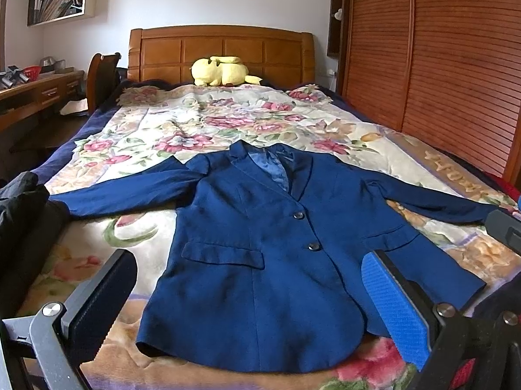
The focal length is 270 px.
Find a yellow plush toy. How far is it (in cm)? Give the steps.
Pixel: (212, 72)
Edges: (191, 72), (248, 70)
Apparent size = sqrt((248 - 191)^2 + (72 - 70)^2) = 57 px
Actual size ≈ 35.2 cm
Depth = focal length * actual size / apparent size = 270 * 35.2 / 57 = 166.7 cm
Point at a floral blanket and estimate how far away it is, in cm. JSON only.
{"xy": [185, 121], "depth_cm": 108.4}
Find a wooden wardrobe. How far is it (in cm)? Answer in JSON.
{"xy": [446, 5], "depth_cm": 71.3}
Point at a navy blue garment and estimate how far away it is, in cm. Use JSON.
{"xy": [261, 287], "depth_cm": 33.2}
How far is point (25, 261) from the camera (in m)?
0.268
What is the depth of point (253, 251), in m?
0.402
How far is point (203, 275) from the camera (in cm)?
34.3
